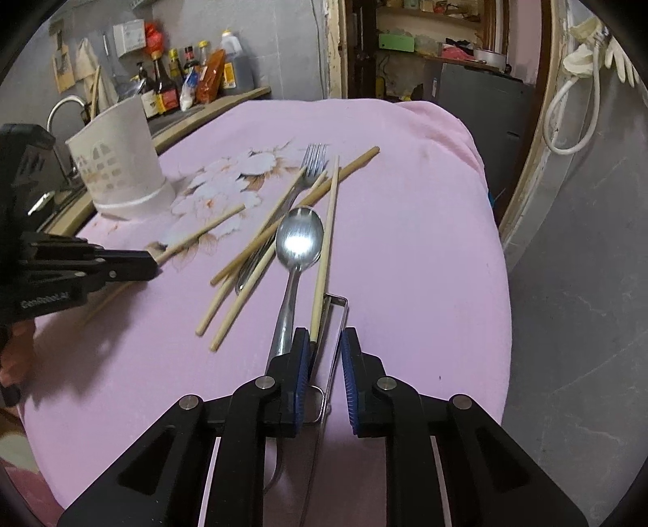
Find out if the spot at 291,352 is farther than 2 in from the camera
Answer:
Yes
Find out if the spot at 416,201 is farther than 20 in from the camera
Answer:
No
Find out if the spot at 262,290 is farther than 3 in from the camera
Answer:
Yes
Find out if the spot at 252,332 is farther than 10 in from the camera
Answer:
No
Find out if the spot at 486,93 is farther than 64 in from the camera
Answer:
No
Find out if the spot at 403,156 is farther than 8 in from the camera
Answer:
Yes
